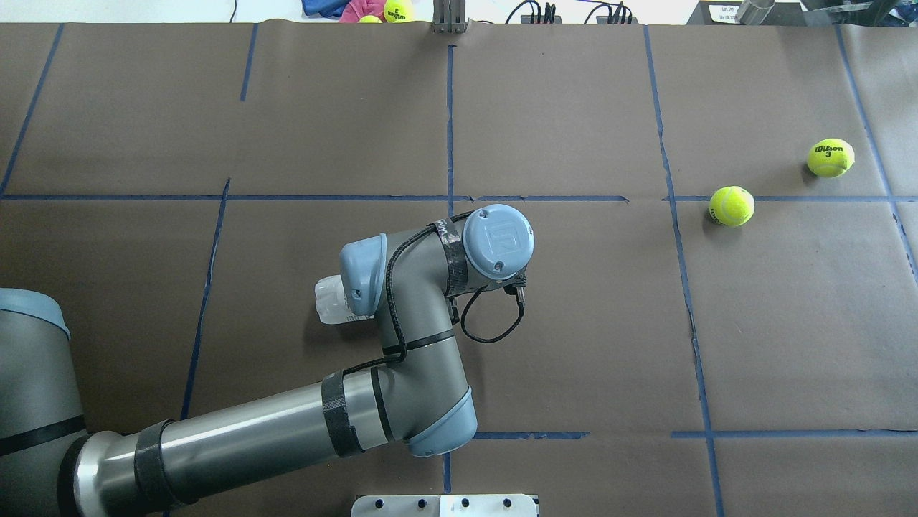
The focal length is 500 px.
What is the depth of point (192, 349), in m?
0.797
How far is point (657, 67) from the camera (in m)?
1.000
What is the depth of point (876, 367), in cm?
79.9
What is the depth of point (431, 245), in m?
0.500
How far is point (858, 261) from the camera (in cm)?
86.0
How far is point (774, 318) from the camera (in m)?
0.822
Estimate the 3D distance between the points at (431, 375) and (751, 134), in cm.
82.1
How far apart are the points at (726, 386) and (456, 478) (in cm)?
44.5
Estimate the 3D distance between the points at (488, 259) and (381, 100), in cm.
59.6
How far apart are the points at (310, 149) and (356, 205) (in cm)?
14.7
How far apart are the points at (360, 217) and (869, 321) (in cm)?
87.0
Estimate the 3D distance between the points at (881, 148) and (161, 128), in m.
1.350
